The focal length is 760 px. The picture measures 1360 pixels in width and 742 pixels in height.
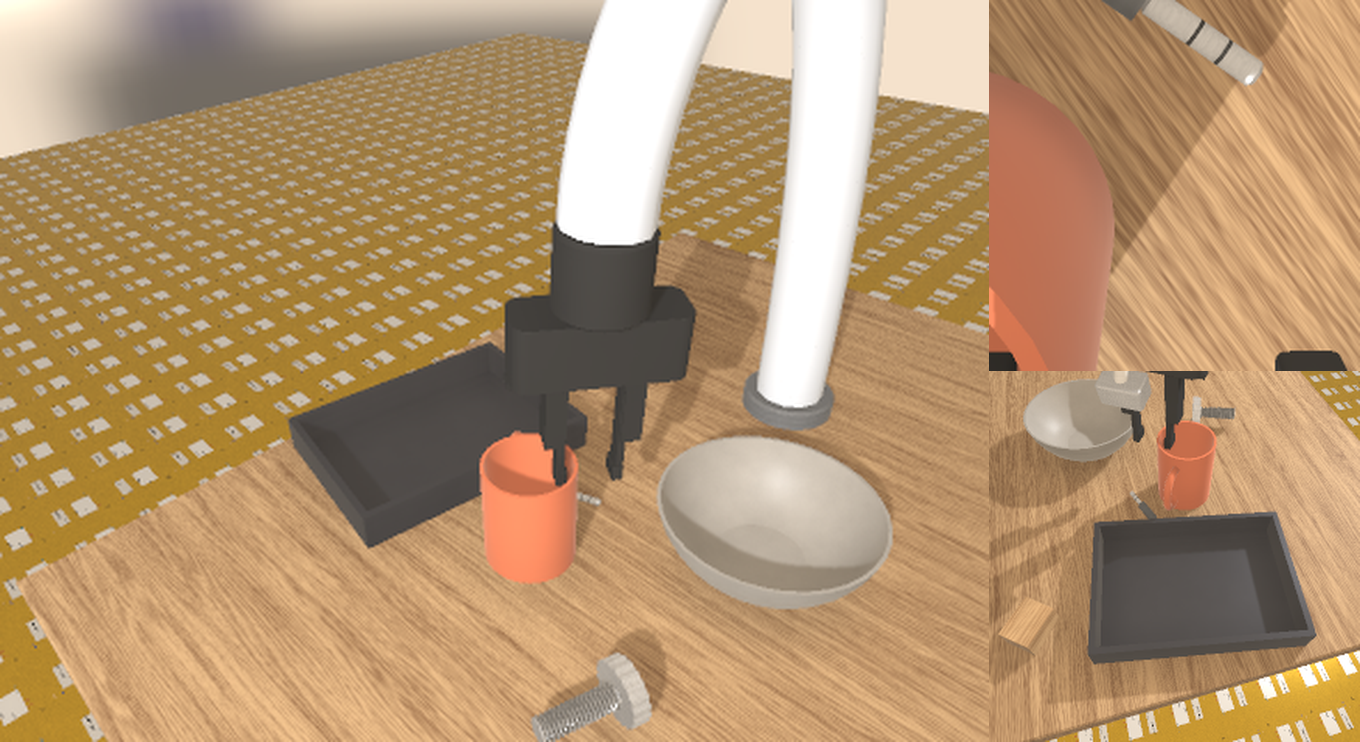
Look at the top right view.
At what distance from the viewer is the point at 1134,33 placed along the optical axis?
17.3cm

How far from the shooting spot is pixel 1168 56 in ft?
0.57

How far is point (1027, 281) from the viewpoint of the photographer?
0.319 feet

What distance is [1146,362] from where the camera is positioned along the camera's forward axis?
0.20 metres

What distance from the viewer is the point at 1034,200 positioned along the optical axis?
119mm

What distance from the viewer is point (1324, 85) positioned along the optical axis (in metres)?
0.18
